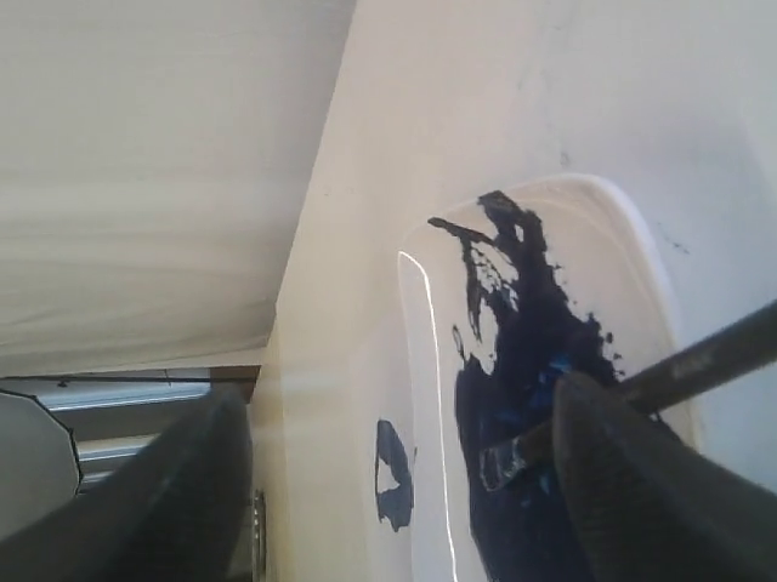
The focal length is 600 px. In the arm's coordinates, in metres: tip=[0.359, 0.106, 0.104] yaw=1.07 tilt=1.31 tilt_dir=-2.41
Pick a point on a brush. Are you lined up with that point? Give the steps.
Brush: pixel (704, 358)
Going straight down, the gripper lands at: (698, 410)
Offset right in the picture ≈ 0.004 m
Offset up in the picture ≈ 0.014 m
Picture right, in the arm's axes = (cos(yaw), sin(yaw)) = (cos(1.07), sin(1.07)) = (0.480, 0.877)
Picture up, in the arm's axes = (-sin(yaw), cos(yaw)) = (-0.877, 0.480)
Move = offset right * picture right + offset up * picture up = 0.004 * (0.480, 0.877) + 0.014 * (-0.877, 0.480) = (-0.010, 0.010) m
New position = tip + move = (0.359, 0.106) + (-0.010, 0.010) = (0.349, 0.116) m
Distance to move = sqrt((-0.010)^2 + 0.010^2) = 0.014 m
Lined up (within 0.02 m)? 0.014 < 0.02, so yes
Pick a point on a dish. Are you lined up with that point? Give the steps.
Dish: pixel (633, 244)
Going straight down, the gripper lands at: (698, 410)
Offset right in the picture ≈ -0.052 m
Offset up in the picture ≈ 0.040 m
Picture right, in the arm's axes = (cos(yaw), sin(yaw)) = (cos(1.07), sin(1.07)) = (0.480, 0.877)
Picture up, in the arm's axes = (-sin(yaw), cos(yaw)) = (-0.877, 0.480)
Move = offset right * picture right + offset up * picture up = -0.052 * (0.480, 0.877) + 0.040 * (-0.877, 0.480) = (-0.060, -0.026) m
New position = tip + move = (0.359, 0.106) + (-0.060, -0.026) = (0.299, 0.080) m
Distance to move = sqrt((-0.060)^2 + (-0.026)^2) = 0.065 m
Lined up (within 0.02 m)? 0.065 >= 0.02, so no
